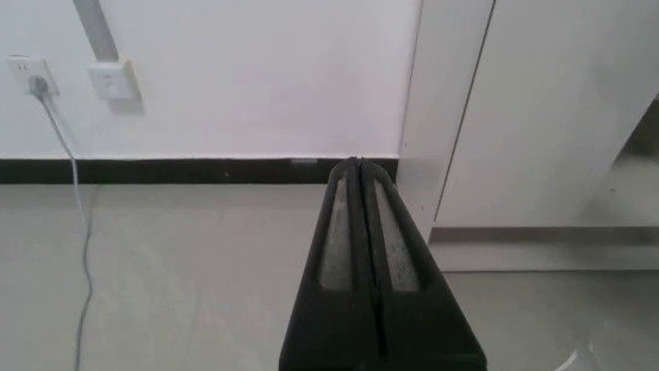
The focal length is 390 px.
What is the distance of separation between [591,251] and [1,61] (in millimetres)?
981

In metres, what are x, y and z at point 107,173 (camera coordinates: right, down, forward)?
(-0.408, -0.022, 0.699)

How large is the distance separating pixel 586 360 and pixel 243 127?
62.7cm

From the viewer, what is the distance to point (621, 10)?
350mm

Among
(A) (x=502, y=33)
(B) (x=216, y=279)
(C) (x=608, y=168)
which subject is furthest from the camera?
(B) (x=216, y=279)

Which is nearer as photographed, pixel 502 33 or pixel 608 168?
pixel 502 33

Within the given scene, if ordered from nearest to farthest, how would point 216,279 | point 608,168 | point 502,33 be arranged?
point 502,33
point 608,168
point 216,279

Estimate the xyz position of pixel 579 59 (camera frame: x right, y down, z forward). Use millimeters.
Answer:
(244, -124, 378)

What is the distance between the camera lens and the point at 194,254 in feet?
2.044

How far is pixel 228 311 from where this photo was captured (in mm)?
559

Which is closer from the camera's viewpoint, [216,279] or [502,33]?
[502,33]

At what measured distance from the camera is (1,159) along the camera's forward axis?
0.676 m

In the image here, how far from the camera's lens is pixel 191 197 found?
70.5 centimetres

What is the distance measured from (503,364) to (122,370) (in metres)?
0.511

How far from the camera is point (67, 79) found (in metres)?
0.592

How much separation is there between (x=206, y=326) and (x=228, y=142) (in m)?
0.307

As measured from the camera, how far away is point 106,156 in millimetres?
684

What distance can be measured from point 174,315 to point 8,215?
38.5cm

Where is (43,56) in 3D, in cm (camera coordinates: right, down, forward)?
(-43.1, -19.4, 57.0)

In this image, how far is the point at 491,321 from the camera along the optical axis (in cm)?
56.6

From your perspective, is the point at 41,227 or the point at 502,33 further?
the point at 41,227

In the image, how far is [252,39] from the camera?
570 mm

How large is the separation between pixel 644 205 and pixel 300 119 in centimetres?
54.7
